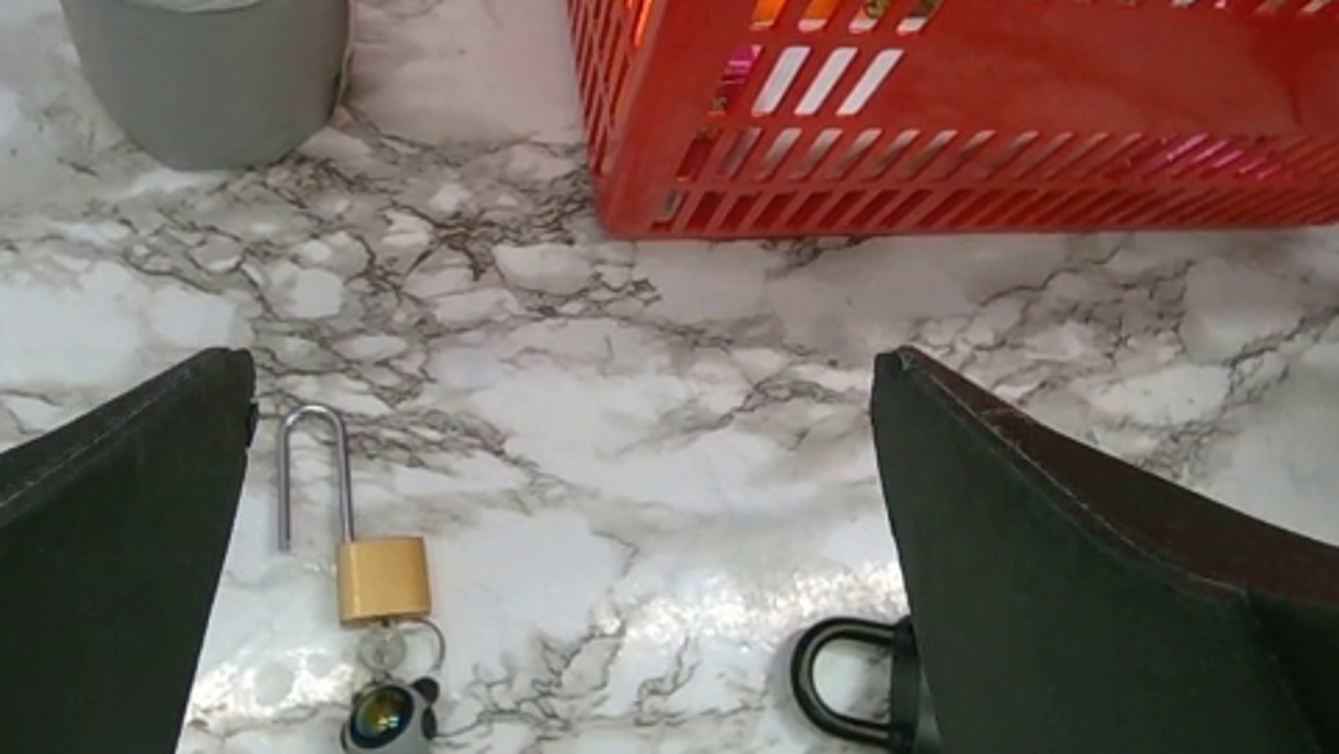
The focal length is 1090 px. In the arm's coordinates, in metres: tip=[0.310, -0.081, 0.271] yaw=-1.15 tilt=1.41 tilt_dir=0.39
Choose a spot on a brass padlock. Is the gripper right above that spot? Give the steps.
Brass padlock: at (385, 585)
Going straight down, the gripper lands at: (417, 667)
Offset right in the picture ≈ -0.014 m
Offset up in the picture ≈ 0.024 m
Picture right, in the arm's axes = (cos(yaw), sin(yaw)) = (cos(-1.15), sin(-1.15)) = (0.408, -0.913)
Picture up, in the arm's axes = (-sin(yaw), cos(yaw)) = (0.913, 0.408)
Move = offset right × picture right + offset up × picture up = -0.014 × (0.408, -0.913) + 0.024 × (0.913, 0.408) = (0.016, 0.023) m
New position = tip + move = (0.310, -0.081) + (0.016, 0.023) = (0.326, -0.058) m
Length of the move = √(0.016² + 0.023²) = 0.028 m
Lined up (within 0.02 m)? 0.028 ≥ 0.02, so no
